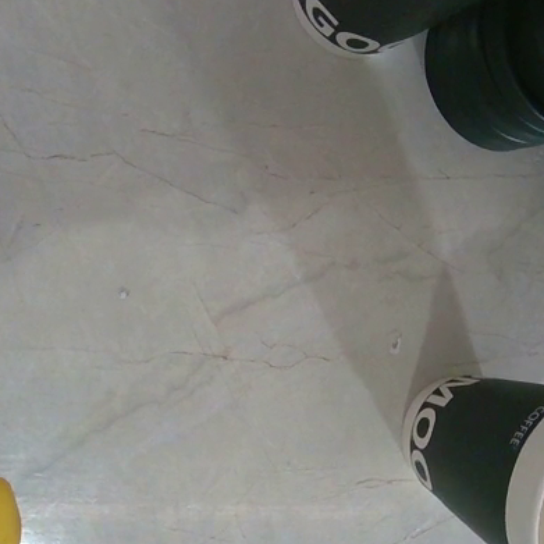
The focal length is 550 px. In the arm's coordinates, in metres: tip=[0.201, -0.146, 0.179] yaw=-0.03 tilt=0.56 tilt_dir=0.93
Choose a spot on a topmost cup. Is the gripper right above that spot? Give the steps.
Topmost cup: at (358, 10)
Spot straight below the gripper: (165, 377)
Gap right in the image ≈ 0.071 m
Gap up in the image ≈ 0.150 m
Image right, in the arm's axes = (cos(yaw), sin(yaw)) = (cos(-0.03), sin(-0.03)) = (1.000, -0.030)
Image up, in the arm's axes = (-sin(yaw), cos(yaw)) = (0.030, 1.000)
Move = gap right × image right + gap up × image up = 0.071 × (1.000, -0.030) + 0.150 × (0.030, 1.000) = (0.075, 0.148) m
New position = tip + move = (0.201, -0.146) + (0.075, 0.148) = (0.276, 0.002) m
Length of the move = √(0.075² + 0.148²) = 0.166 m
Lined up (within 0.02 m)? 0.166 ≥ 0.02, so no
